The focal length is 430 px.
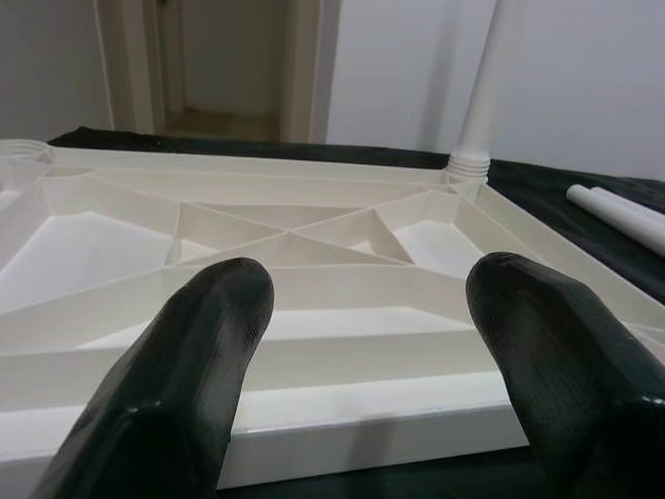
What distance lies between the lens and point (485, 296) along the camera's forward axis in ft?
0.31

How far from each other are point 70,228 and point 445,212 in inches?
12.71

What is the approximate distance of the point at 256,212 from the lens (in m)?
0.34

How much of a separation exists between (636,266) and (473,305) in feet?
1.25

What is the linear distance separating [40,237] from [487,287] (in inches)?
12.84

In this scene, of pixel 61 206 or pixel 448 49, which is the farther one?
pixel 448 49

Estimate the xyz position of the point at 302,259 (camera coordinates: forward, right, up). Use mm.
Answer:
(284, -23, -8)

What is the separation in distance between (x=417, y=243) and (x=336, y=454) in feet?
0.76

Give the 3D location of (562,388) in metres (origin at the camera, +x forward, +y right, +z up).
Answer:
(0.068, 0.036, -0.023)

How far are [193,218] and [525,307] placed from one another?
10.54 inches

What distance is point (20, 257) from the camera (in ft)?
0.92

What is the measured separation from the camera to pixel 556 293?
0.07 m

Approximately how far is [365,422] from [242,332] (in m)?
0.10

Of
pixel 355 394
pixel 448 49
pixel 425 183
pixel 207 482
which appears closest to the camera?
pixel 207 482

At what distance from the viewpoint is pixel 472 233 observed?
392mm

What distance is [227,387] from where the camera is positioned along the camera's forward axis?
73 mm

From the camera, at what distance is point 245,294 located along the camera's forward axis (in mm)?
86

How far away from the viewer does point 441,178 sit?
46.5 centimetres

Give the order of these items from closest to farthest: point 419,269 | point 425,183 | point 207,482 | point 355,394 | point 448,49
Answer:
1. point 207,482
2. point 355,394
3. point 419,269
4. point 425,183
5. point 448,49

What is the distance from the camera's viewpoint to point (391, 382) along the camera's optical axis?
0.608 feet

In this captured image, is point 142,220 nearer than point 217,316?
No

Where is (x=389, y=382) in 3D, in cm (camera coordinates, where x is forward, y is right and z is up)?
(18.5, 2.3, -5.9)

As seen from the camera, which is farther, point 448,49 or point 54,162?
point 448,49
